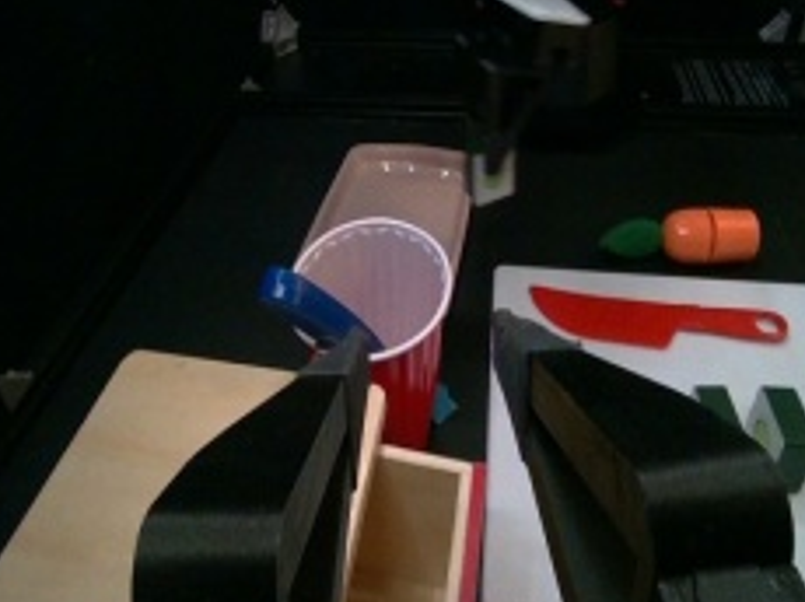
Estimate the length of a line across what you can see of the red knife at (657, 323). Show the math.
Physical span ~ 18.4 cm
Edges: (542, 312), (789, 336)
Span in pixels = sqrt((789 - 542)**2 + (336 - 312)**2) = 248 px
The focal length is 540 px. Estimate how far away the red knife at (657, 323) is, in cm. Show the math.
Distance = focal length * physical span / span in pixels = 540 * 18.4 / 248 = 40.1 cm
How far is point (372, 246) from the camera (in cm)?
35.0
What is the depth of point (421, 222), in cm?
52.1
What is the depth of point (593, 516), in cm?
11.0
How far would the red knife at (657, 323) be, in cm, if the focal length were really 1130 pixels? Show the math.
Distance = focal length * physical span / span in pixels = 1130 * 18.4 / 248 = 83.8 cm
